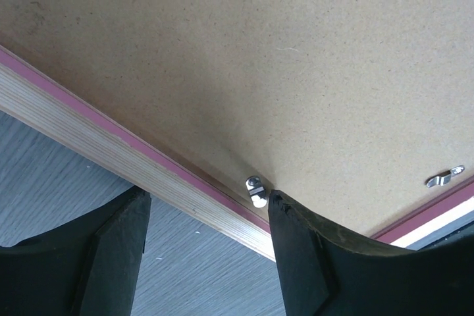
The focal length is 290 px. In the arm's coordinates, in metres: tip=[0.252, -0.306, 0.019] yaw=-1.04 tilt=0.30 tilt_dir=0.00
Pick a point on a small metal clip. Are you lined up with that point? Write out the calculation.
Small metal clip: at (440, 180)
Going straight down, the gripper lands at: (208, 193)
Error right in the image ≈ 0.141 m
Error up in the image ≈ -0.007 m, ignoring height (the point only appears above the landing spot because of the viewpoint)
Image right, in the arm's axes = (cos(yaw), sin(yaw)) = (cos(-1.04), sin(-1.04)) = (0.506, -0.862)
Image up, in the arm's axes = (-sin(yaw), cos(yaw)) = (0.862, 0.506)
Move = error right × image right + error up × image up = 0.141 × (0.506, -0.862) + (-0.007) × (0.862, 0.506) = (0.065, -0.125) m
Target = tip + move = (0.252, -0.306) + (0.065, -0.125) = (0.317, -0.431) m
Distance to move = √(0.065² + (-0.125)²) = 0.141 m
Lined up (within 0.02 m)? 0.141 ≥ 0.02, so no
